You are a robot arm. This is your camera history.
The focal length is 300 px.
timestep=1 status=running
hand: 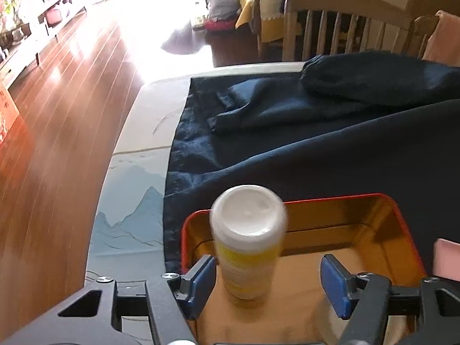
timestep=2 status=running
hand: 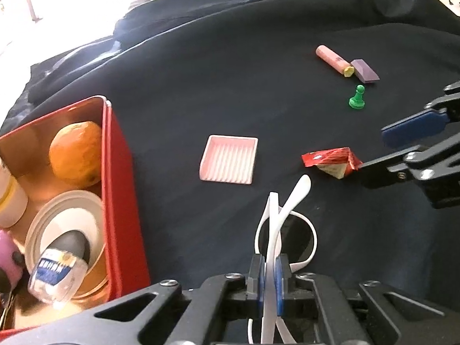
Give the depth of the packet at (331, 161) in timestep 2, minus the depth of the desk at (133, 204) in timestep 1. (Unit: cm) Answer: -8.3
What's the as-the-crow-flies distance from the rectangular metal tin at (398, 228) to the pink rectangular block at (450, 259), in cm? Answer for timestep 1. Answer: 10.4
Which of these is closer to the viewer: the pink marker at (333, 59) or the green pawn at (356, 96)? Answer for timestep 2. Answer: green pawn
